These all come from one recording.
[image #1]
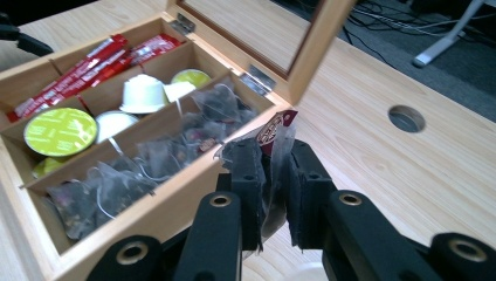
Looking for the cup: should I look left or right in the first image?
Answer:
left
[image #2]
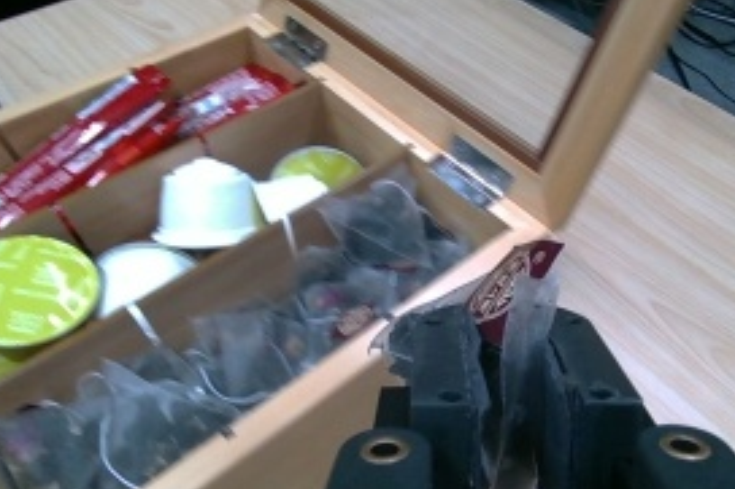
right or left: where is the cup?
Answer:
left
